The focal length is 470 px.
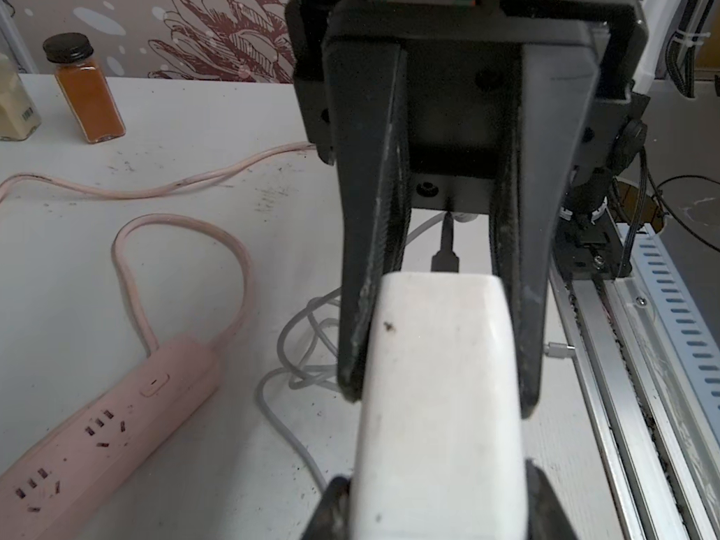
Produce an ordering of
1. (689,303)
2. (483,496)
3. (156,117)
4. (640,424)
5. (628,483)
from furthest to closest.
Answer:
(156,117), (689,303), (640,424), (628,483), (483,496)

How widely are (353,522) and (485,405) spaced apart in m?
0.028

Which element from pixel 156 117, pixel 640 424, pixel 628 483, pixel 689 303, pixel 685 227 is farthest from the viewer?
pixel 156 117

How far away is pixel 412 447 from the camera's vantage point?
0.266ft

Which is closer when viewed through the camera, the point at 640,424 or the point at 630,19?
the point at 630,19

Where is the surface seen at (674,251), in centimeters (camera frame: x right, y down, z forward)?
(32.8, -1.8, 44.9)

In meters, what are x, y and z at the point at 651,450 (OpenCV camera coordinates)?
(0.217, 0.125, 0.334)

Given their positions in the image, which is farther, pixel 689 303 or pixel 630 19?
pixel 689 303

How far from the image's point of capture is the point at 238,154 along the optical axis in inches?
22.67

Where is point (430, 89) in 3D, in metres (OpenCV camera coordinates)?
(0.020, -0.048, 0.129)

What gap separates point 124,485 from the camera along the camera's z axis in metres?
0.347

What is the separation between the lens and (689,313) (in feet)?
1.318

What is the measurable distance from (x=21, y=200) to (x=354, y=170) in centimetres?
54.9

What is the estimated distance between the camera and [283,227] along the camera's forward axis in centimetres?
49.5

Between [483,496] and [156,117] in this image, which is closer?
[483,496]

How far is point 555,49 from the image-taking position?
11.0 cm

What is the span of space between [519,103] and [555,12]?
3.8cm

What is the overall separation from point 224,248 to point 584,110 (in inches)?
16.37

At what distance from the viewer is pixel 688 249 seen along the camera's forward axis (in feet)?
1.476

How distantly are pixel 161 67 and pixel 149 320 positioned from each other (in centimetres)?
49.7

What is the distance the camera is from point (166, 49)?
0.746 m

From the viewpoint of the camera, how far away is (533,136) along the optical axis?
0.345 feet

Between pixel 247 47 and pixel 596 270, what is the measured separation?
0.595m
